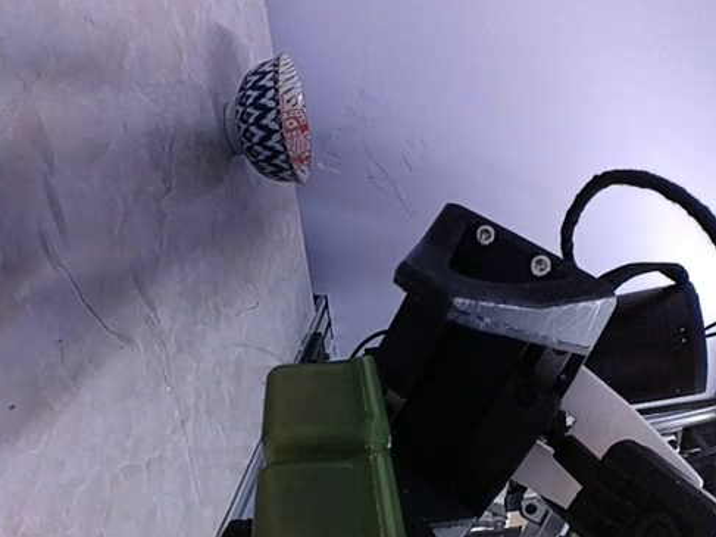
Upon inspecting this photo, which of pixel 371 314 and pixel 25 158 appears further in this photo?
pixel 371 314

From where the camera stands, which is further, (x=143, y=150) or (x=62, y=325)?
(x=143, y=150)

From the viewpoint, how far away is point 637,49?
65.1cm

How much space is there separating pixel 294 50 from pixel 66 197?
1.889ft

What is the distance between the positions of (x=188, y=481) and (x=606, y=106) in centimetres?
71.5

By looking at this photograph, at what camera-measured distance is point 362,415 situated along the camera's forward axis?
9.4cm

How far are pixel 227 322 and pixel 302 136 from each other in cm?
20.6

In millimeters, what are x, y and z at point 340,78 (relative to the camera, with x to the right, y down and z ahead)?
(-22, -269, 704)

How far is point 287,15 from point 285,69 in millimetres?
313

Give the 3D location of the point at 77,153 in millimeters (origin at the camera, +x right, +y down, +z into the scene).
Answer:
(-125, -52, 205)

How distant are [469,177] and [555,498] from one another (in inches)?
24.06

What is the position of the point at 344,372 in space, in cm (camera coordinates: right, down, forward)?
(-0.3, 2.1, 10.3)

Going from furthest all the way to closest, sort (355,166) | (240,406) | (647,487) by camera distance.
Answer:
(355,166) → (240,406) → (647,487)

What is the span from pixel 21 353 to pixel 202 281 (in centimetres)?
18.1

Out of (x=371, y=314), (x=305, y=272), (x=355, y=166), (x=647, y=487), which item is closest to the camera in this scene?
(x=647, y=487)

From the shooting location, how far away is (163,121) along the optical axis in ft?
0.972

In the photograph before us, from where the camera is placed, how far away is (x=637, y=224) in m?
0.721

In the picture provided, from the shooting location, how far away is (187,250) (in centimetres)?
31.6

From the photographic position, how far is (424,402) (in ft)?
0.610

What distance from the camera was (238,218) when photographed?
1.406 ft

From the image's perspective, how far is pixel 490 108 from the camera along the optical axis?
0.699 metres

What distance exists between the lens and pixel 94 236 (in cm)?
21.5

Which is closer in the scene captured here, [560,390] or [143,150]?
[560,390]
